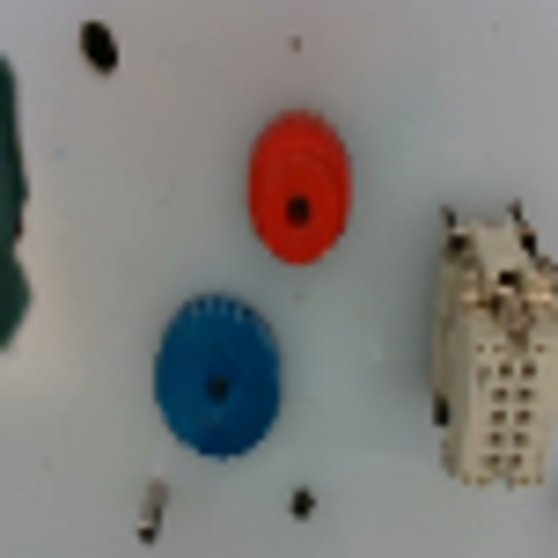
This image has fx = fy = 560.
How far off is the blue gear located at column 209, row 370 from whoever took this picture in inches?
around 10.2 in
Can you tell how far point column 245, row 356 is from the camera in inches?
around 10.0 in
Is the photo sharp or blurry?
The photo is blurry and looks low in resolution.
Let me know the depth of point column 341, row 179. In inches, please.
around 8.9 in
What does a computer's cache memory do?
It keeps frequently used data close to the processor so it can be reached quickly.
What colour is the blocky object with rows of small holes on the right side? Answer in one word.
Beige
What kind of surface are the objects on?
A plain, pale grey surface
